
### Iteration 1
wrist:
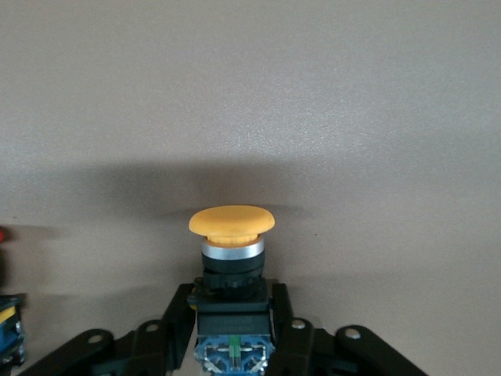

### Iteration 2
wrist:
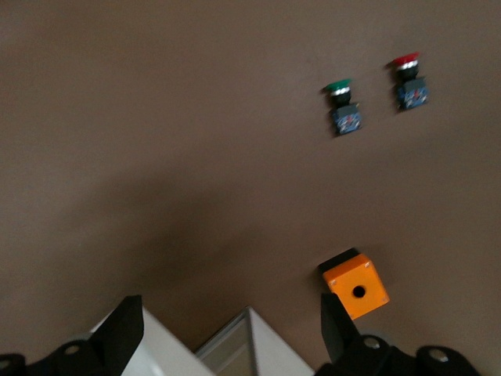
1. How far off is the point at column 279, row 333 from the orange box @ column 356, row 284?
~179 mm
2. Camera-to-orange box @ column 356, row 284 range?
~470 mm
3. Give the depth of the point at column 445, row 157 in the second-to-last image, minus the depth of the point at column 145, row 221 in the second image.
-339 mm
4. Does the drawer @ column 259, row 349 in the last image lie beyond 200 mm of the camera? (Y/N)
Y
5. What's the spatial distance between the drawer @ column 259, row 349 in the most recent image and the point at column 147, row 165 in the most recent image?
~325 mm
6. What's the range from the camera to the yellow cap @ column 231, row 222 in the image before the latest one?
~140 mm
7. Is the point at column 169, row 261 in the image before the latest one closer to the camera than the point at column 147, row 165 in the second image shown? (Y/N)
Y
